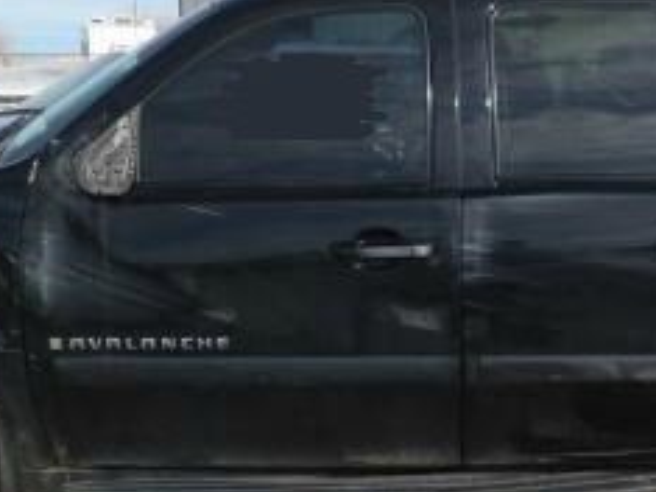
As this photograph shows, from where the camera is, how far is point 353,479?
3.85m

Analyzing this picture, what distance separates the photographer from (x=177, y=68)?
150 inches

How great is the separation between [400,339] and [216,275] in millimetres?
543

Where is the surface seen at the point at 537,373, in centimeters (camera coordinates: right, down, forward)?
(59, 36, 363)

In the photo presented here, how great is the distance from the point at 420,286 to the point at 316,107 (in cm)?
60

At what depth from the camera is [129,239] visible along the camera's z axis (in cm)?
373

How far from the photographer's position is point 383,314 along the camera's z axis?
12.0 ft

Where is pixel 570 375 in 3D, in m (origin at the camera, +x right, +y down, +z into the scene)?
(0.69, 0.37, 3.63)

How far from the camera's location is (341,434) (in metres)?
3.77

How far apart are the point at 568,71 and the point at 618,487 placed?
1239 mm

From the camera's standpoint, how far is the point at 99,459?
3.91 metres

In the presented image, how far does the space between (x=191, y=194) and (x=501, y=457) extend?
46.0 inches

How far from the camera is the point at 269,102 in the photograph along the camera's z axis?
3.77 m

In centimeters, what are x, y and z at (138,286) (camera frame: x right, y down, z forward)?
(-52, 11, 374)

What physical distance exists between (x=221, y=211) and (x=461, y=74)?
2.55ft

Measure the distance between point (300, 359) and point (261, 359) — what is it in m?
0.11

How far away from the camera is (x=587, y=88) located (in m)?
3.65

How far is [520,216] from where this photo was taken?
11.7 ft
